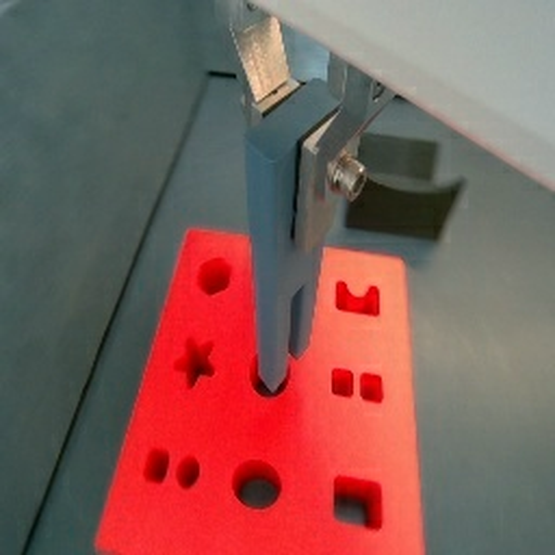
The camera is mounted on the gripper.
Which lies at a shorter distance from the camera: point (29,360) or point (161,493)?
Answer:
Point (161,493).
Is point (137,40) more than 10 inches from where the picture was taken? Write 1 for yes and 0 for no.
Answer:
1
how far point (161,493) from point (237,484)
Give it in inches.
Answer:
Around 2.3 inches.
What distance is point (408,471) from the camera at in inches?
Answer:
Around 10.2 inches.
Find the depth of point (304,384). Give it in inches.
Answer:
Around 11.5 inches.
